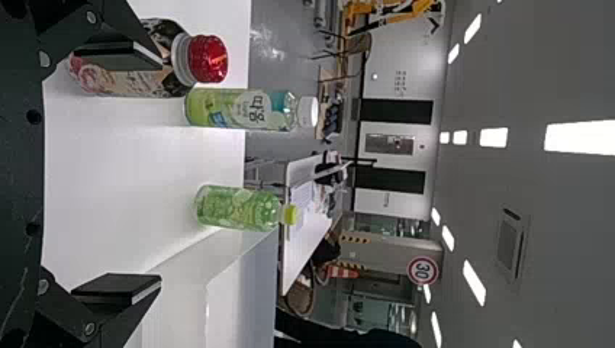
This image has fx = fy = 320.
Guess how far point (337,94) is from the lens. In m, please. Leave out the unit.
5.51
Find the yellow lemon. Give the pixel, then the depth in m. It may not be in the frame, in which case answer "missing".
missing
